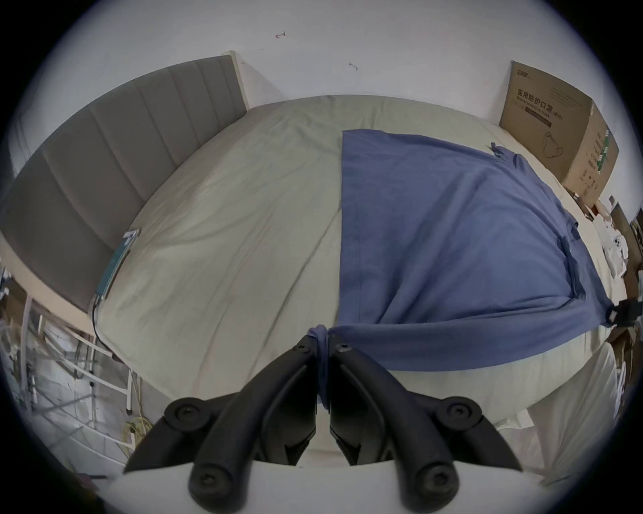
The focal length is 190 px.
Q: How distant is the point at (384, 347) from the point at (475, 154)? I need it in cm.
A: 47.4
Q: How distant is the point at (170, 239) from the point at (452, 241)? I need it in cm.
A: 40.5
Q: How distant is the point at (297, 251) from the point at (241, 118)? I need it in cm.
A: 86.7
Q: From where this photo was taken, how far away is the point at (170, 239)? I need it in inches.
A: 9.7
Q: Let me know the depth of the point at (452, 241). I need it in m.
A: 0.190
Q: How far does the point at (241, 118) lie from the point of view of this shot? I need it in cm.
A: 67.7
